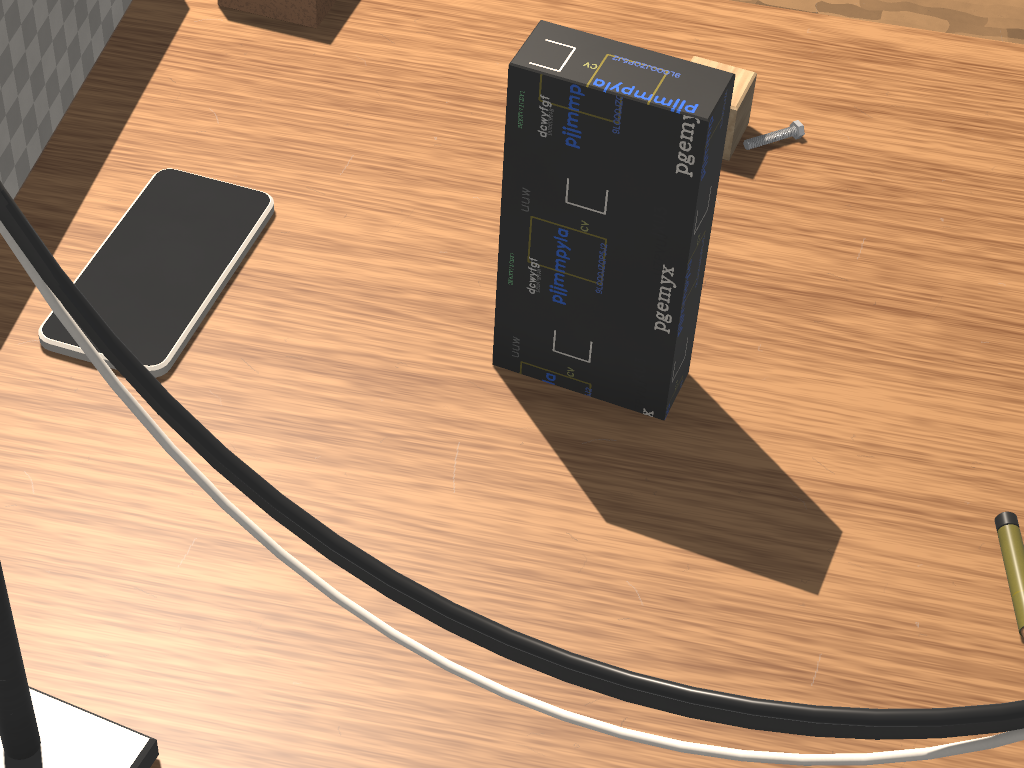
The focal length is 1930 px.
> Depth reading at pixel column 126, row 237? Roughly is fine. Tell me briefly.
Estimated at 40 inches.
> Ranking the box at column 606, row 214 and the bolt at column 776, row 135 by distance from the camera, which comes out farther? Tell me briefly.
The bolt.
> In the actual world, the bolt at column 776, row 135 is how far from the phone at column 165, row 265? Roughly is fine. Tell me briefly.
About 14 inches apart.
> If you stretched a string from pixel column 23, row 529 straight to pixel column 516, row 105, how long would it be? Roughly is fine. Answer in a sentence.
They're about 12 inches apart.
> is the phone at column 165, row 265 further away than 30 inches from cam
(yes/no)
yes
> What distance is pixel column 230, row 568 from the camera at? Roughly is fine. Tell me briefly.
34 inches, roughly.
